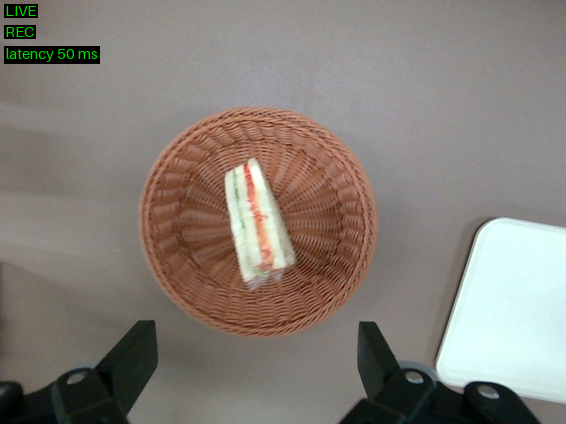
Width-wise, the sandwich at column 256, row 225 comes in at 58 millimetres.
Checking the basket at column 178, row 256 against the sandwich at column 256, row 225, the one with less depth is the sandwich.
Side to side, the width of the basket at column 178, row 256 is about 289 millimetres.
